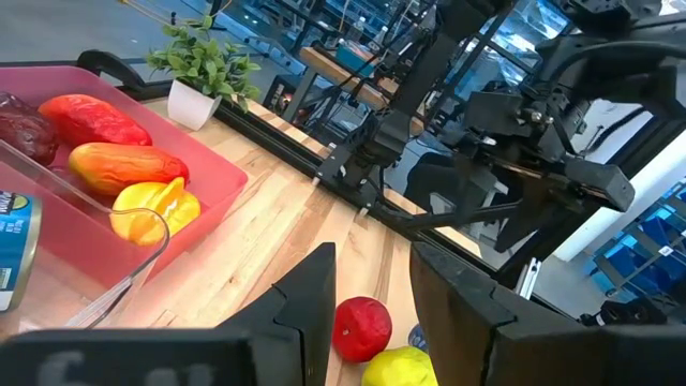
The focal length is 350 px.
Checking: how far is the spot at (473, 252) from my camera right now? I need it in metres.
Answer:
0.760 metres.
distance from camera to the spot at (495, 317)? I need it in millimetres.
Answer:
62 millimetres.
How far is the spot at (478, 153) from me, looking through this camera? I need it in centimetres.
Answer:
35.5 centimetres.
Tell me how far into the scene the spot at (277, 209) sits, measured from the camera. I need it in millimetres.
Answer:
526 millimetres.
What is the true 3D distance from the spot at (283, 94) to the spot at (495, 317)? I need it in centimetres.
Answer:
256.9 centimetres.
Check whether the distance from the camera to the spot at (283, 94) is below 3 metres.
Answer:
Yes.
